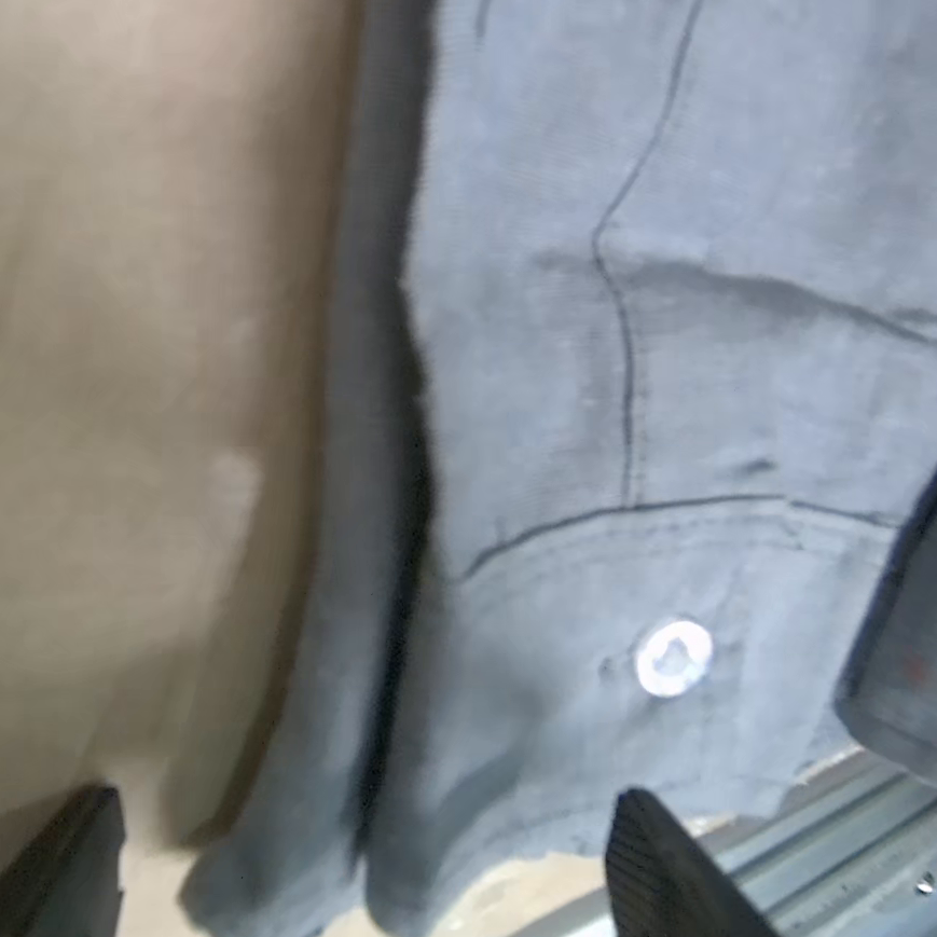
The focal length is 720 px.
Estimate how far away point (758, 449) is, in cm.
10.1
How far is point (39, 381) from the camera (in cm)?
7.4
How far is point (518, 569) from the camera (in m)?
0.090
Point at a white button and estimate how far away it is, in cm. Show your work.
Location: (673, 660)
Endpoints: (639, 681), (710, 634)
Size in the image = √((710 - 639)² + (681 - 634)²) = 85 px
True size ≈ 1.3 cm
Depth = focal length · true size / size in the image = 720 · 1.3 / 85 = 11.0 cm
